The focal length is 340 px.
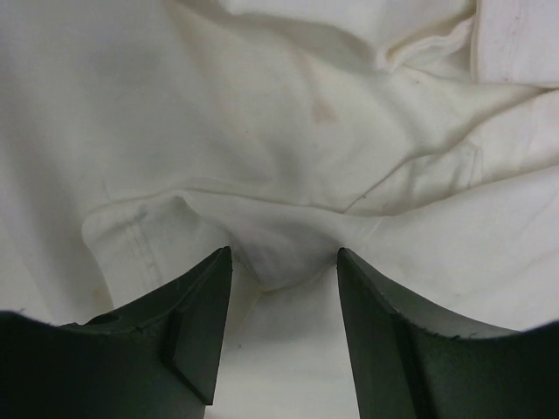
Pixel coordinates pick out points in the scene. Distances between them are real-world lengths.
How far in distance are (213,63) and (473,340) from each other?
0.420 feet

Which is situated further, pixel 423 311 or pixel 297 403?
pixel 297 403

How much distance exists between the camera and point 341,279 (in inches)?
5.50

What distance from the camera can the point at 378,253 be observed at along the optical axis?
0.165 meters

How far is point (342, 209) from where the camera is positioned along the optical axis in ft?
0.518

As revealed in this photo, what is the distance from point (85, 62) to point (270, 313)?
0.133 metres

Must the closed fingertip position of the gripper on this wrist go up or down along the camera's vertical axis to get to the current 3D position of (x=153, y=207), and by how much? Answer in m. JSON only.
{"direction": "up", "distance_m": 0.021}

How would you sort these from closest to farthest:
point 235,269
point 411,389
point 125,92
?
1. point 411,389
2. point 125,92
3. point 235,269

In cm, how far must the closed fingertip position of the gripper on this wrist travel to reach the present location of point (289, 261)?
1.0

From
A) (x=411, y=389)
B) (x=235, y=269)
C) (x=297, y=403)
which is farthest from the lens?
(x=297, y=403)

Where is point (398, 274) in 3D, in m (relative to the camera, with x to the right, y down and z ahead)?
(0.056, 0.030, 0.170)

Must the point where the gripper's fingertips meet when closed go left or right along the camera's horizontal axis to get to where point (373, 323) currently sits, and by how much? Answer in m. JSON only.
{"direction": "right", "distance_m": 0.024}

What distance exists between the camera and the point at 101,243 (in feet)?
0.479

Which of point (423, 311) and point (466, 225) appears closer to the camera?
point (423, 311)

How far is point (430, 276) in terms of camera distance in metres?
0.172

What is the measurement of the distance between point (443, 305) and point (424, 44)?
0.127 metres

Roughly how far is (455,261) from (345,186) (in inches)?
2.76

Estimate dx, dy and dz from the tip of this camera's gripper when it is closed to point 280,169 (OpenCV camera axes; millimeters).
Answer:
(-1, -37, -1)

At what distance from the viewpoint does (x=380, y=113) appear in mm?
148

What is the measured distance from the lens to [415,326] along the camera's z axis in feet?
0.216

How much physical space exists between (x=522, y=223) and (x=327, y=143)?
109 mm

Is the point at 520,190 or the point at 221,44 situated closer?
the point at 221,44

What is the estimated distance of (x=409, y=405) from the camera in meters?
0.069

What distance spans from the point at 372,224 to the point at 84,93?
0.130 meters

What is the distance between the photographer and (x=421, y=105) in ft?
0.492

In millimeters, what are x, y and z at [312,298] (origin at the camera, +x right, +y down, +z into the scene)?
(13, 41, 171)

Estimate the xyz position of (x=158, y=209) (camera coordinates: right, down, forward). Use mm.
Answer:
(-54, -3, 146)
